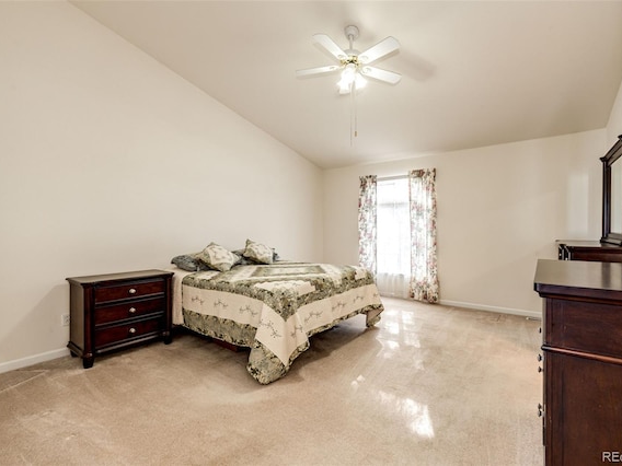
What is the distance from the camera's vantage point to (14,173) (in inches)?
105

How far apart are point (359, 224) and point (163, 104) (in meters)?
3.56

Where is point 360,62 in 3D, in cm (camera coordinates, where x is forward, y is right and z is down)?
(252, 43, -144)

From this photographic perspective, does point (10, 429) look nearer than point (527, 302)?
Yes

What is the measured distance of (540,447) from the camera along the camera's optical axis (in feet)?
5.12

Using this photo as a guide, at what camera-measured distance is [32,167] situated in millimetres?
2766

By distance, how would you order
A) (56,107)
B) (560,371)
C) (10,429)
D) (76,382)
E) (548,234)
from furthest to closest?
1. (548,234)
2. (56,107)
3. (76,382)
4. (10,429)
5. (560,371)

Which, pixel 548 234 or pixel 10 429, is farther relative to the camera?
pixel 548 234

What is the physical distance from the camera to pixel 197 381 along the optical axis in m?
2.40

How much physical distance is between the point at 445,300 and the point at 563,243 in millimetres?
1918

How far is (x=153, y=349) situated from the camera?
305 centimetres

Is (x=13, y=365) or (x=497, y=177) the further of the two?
(x=497, y=177)

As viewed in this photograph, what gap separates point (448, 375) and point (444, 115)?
3.00 m

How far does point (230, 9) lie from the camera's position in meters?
2.80

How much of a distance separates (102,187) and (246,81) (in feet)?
6.72

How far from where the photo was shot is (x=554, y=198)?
12.4ft

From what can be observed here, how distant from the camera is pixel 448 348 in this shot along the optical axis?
9.63 feet

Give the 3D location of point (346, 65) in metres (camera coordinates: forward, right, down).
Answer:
(2.55, 0.31, -1.44)

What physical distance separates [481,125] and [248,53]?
2966 millimetres

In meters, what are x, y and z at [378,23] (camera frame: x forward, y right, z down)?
(2.59, 0.59, -1.83)

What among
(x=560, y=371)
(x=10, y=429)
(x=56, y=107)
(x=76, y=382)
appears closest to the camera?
(x=560, y=371)

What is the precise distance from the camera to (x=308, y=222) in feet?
19.3

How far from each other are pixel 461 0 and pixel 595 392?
270cm
